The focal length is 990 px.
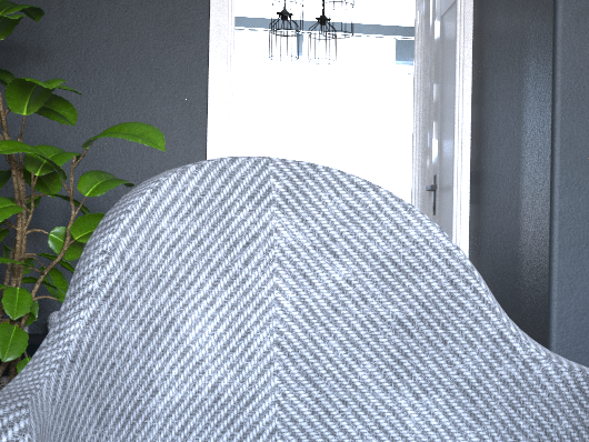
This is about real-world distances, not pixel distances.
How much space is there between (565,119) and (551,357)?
89.5 inches

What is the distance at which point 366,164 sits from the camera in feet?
29.0

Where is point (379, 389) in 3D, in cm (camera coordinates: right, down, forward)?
(10, 19, 112)

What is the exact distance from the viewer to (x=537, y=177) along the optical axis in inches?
131

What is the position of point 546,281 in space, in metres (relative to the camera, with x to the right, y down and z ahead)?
(0.83, 0.20, 3.20)

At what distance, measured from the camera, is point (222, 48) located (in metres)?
4.22

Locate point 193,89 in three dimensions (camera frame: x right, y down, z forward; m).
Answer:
(-0.42, -0.56, 4.24)

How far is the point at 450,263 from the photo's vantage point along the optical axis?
3.67 feet

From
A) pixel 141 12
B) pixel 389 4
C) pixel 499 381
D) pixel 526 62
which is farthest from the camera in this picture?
pixel 389 4

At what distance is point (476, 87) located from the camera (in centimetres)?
421

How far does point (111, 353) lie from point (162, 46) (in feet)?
11.2

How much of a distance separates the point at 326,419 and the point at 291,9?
5969 mm

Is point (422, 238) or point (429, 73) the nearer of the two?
point (422, 238)

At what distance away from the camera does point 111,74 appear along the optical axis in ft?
13.8

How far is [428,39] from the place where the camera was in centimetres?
524

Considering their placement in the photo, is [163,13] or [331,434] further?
[163,13]

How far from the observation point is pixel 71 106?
10.9 ft

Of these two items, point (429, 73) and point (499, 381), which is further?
point (429, 73)

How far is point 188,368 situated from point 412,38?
819 cm

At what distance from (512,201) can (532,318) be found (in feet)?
1.62

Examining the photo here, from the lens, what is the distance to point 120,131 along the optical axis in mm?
2959

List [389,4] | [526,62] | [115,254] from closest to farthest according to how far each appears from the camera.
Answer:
1. [115,254]
2. [526,62]
3. [389,4]

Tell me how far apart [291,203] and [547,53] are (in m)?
2.34
